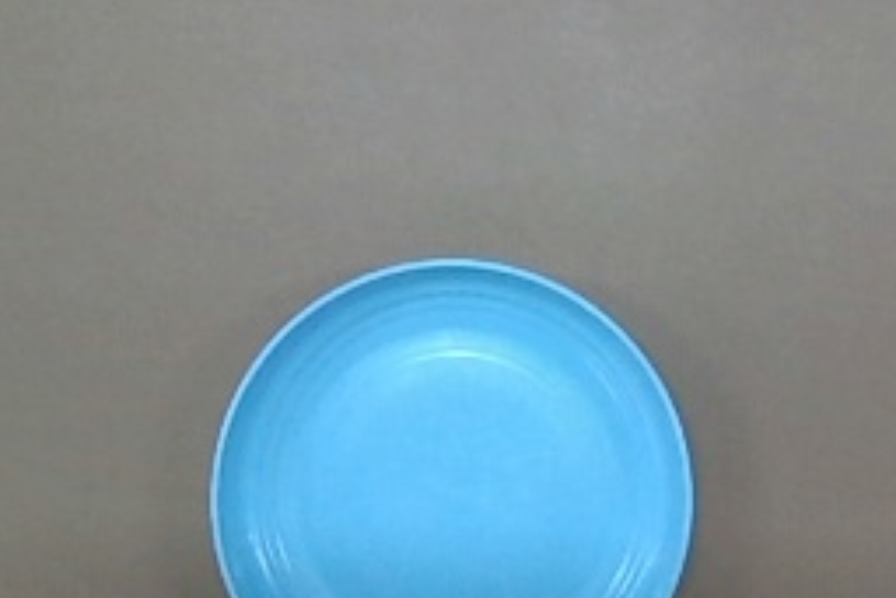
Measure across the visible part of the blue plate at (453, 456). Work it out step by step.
Physical size ≈ 19.7 cm
Edges: (215, 501), (691, 501)
Size in pixels = 691 - 215 = 476 px
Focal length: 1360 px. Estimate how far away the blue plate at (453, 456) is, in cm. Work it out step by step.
Depth = focal length · physical size / size in pixels = 1360 · 19.7 / 476 = 56.3 cm
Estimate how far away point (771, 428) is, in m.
0.583
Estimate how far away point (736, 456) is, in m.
0.582
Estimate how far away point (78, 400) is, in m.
0.580
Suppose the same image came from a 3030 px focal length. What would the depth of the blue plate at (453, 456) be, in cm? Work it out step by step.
Depth = focal length · physical size / size in pixels = 3030 · 19.7 / 476 = 125.4 cm
